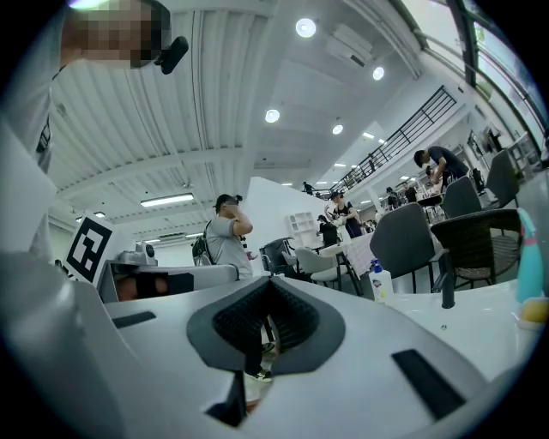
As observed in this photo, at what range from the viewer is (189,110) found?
3.859ft

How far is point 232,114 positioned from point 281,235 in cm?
321.2

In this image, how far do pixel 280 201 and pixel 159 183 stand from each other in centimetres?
343.8

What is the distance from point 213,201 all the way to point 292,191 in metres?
2.74

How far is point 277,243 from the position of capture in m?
2.69

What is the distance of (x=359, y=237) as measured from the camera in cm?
144.2

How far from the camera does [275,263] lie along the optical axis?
8.148 feet

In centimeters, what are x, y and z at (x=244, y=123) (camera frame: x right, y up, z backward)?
(-40.4, 134.1, -161.5)

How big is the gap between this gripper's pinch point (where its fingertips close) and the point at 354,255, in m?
1.58

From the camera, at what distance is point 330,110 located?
4132 millimetres

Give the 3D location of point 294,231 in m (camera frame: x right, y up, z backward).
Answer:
(0.703, -0.464, -4.028)

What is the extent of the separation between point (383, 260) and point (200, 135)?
8.039ft

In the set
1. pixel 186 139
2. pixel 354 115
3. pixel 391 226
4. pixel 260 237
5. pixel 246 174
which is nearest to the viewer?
pixel 391 226

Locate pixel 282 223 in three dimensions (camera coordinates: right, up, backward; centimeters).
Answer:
(32.4, -22.1, -404.1)

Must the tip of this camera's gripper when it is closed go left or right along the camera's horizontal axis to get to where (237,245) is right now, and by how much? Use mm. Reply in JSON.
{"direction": "left", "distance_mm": 310}

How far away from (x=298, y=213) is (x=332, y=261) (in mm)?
3308

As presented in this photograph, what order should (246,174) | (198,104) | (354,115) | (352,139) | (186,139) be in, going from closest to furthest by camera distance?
(198,104) < (186,139) < (246,174) < (354,115) < (352,139)

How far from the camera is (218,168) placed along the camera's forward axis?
2397 millimetres

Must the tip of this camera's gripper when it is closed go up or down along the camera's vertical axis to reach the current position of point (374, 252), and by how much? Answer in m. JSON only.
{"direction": "down", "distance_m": 0.181}

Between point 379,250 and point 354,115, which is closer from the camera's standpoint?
point 379,250

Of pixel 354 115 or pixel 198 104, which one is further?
pixel 354 115

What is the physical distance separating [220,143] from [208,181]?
1.08 m

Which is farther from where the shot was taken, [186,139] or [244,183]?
[244,183]

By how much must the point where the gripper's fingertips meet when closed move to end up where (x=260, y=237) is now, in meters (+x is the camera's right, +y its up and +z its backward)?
(-0.330, -0.535, -3.530)

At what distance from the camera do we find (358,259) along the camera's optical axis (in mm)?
1296

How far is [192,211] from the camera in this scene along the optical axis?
3.35 metres

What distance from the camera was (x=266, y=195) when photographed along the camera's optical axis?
14.047ft
